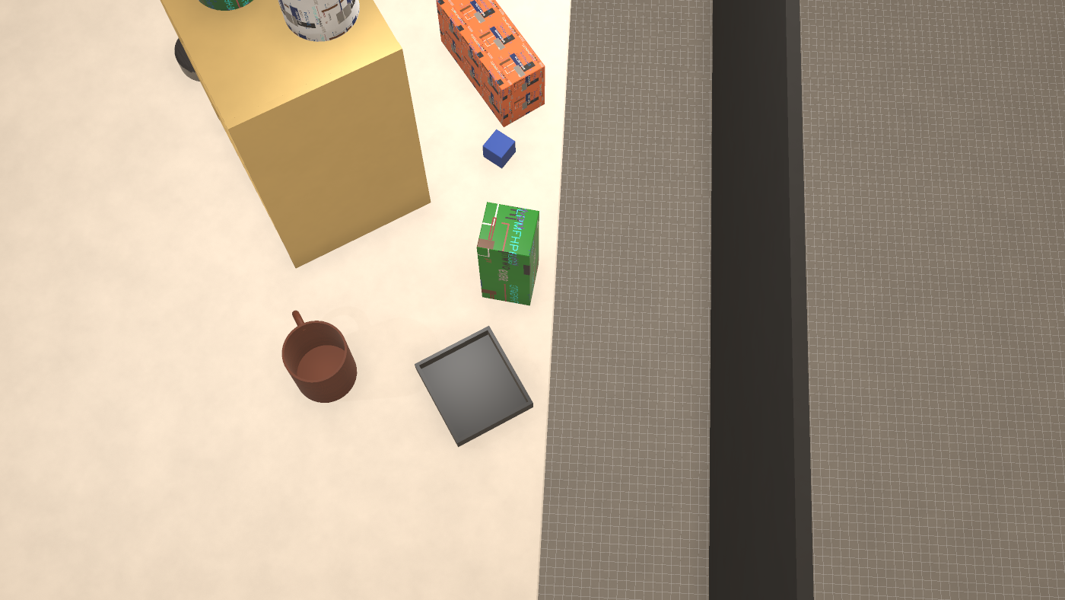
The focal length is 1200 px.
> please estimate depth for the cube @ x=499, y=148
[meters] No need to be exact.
About 1.8 m
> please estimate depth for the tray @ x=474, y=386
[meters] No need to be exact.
About 1.7 m
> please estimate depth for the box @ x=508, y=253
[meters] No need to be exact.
About 1.5 m
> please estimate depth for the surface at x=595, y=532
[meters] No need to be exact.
About 2.2 m
